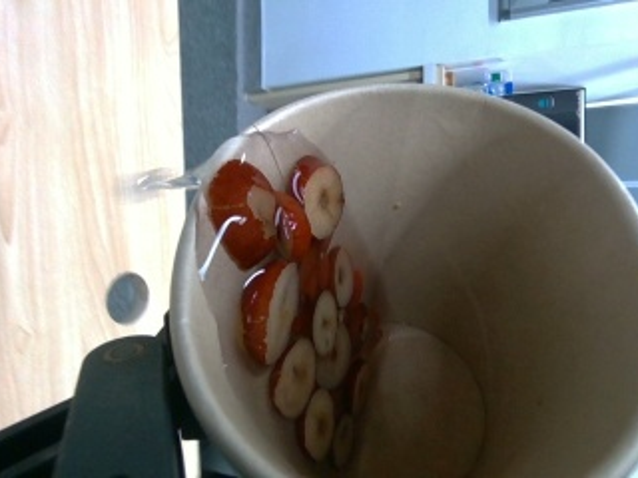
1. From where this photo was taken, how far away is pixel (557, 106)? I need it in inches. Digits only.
61
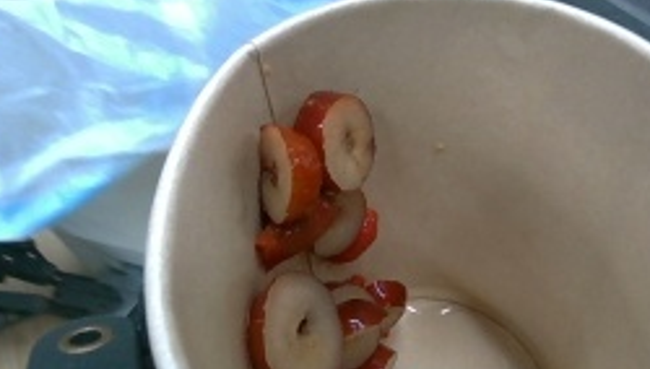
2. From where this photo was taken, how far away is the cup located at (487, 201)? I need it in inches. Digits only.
5
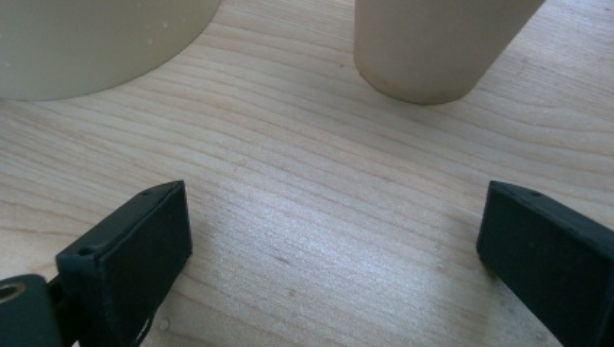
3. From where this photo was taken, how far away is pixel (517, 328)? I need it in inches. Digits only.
4
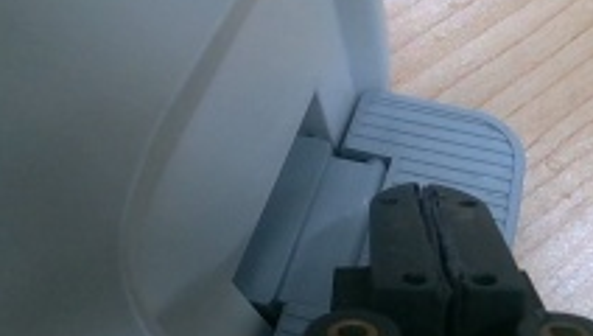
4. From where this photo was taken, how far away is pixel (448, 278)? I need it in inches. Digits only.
3
